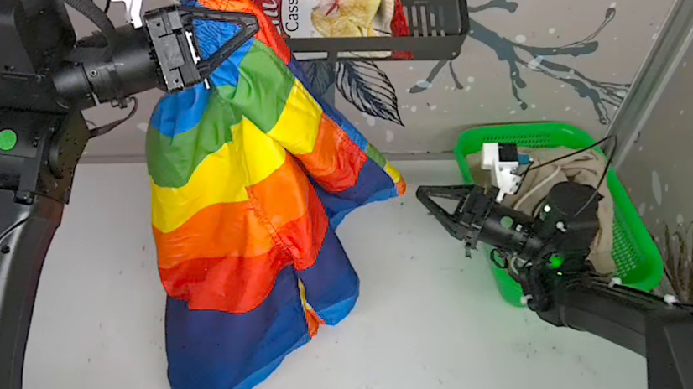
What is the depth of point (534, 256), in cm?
75.8
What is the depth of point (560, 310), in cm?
70.7
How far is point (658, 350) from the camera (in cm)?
51.8
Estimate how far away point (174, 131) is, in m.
0.633
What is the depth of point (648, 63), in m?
1.108
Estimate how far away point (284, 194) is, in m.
0.662
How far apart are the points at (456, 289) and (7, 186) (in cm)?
79.4
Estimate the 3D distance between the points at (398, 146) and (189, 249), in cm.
63.3
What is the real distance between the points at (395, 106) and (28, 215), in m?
0.911
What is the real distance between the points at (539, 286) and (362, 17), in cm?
45.8
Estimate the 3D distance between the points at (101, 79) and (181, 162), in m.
0.171
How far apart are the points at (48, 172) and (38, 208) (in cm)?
2.8
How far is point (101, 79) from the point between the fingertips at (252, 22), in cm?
14.7
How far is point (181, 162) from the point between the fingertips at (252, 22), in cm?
17.7
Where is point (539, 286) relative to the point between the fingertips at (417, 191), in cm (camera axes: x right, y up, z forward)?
12.6, -11.9, -11.3
